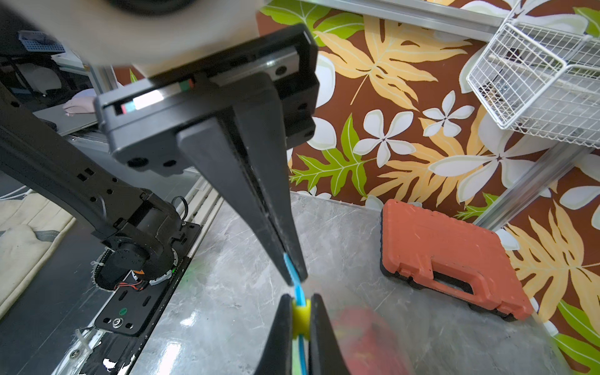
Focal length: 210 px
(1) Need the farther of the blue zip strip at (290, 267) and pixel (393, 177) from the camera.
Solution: Pixel (393, 177)
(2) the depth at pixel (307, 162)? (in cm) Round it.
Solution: 58 centimetres
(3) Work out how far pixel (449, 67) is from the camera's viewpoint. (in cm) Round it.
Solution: 40 centimetres
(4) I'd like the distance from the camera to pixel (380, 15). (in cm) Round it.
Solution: 34 centimetres
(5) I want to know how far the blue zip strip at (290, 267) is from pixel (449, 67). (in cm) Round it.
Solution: 48 centimetres
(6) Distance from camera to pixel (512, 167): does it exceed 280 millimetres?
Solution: Yes
